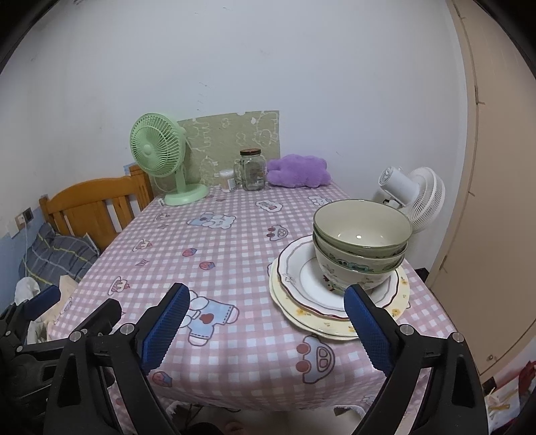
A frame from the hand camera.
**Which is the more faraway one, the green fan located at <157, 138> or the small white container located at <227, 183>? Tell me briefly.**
I'd go with the small white container.

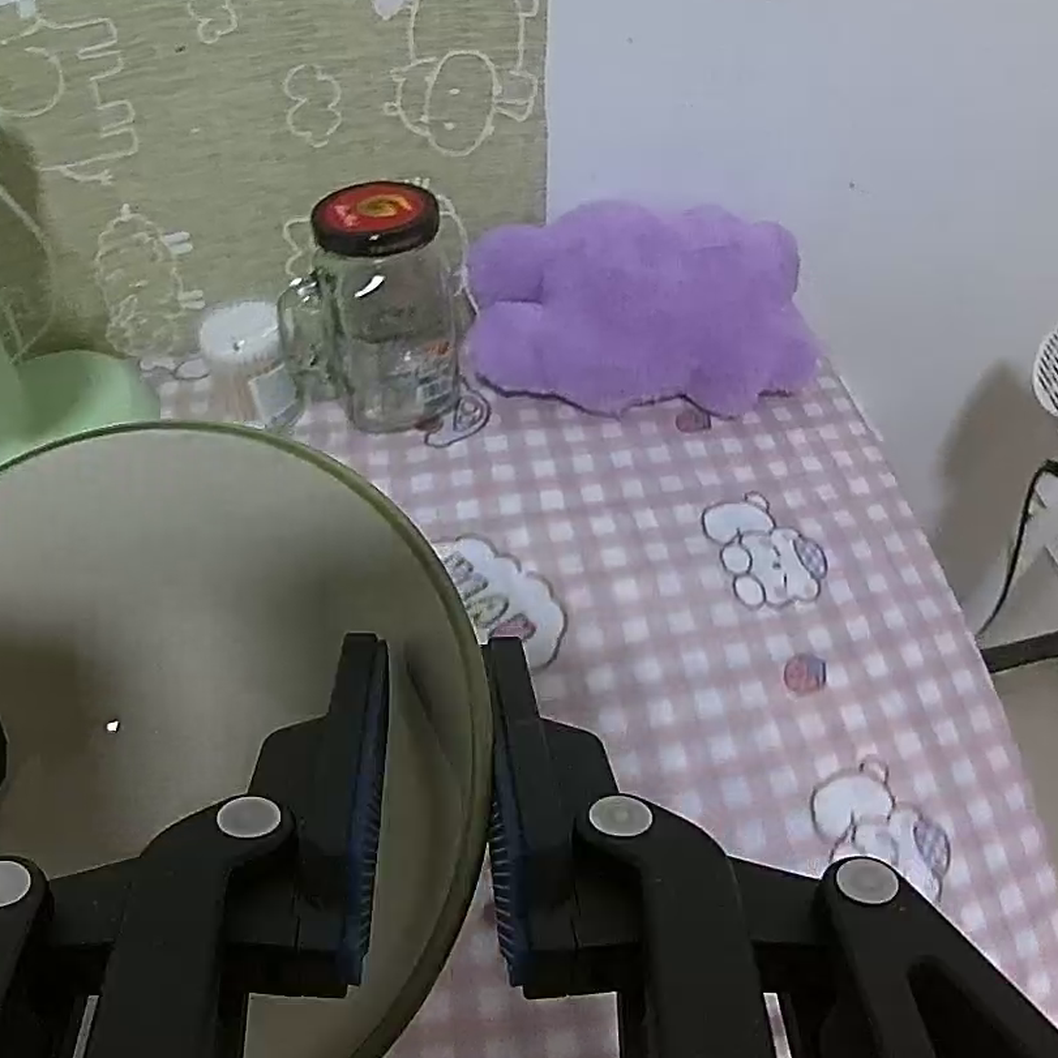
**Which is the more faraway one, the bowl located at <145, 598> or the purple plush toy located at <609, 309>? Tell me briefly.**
I'd go with the purple plush toy.

